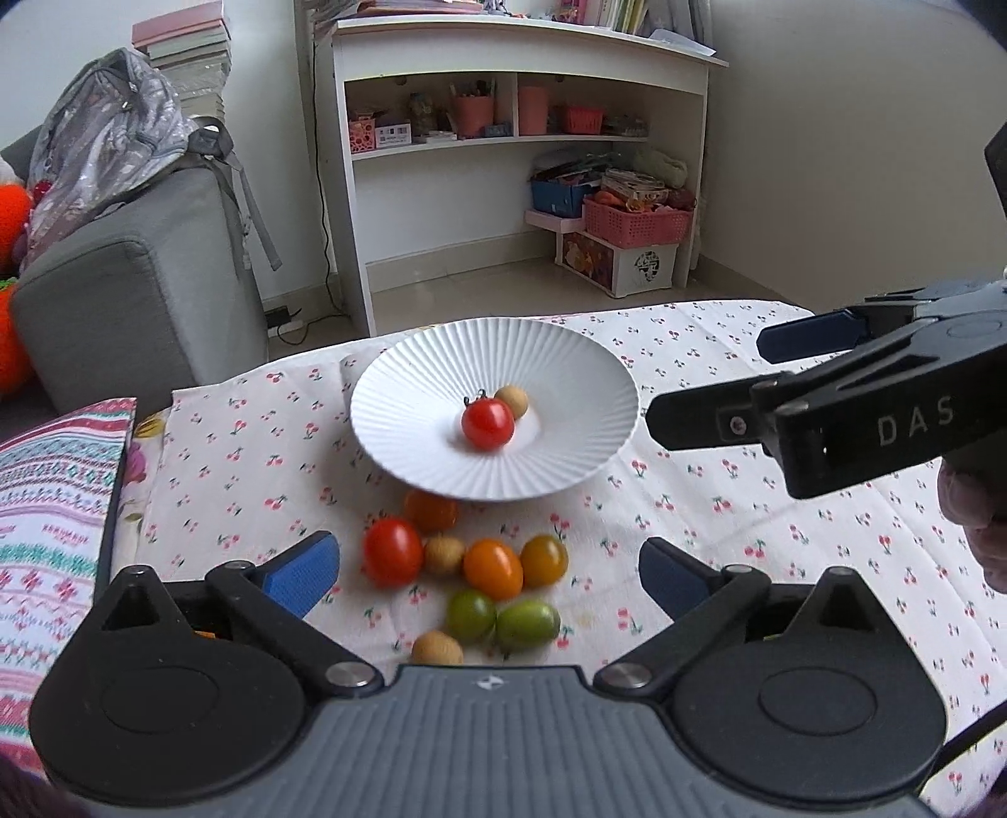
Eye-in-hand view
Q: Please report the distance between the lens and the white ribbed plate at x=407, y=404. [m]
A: Its depth is about 0.364 metres.
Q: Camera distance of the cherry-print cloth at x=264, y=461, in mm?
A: It's 355 millimetres away.
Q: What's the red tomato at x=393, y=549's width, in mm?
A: Something like 35 millimetres.
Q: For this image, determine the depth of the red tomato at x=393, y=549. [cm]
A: Somewhere near 25.8 centimetres.
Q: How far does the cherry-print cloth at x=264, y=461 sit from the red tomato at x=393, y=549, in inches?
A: Straight line: 6.6 inches.
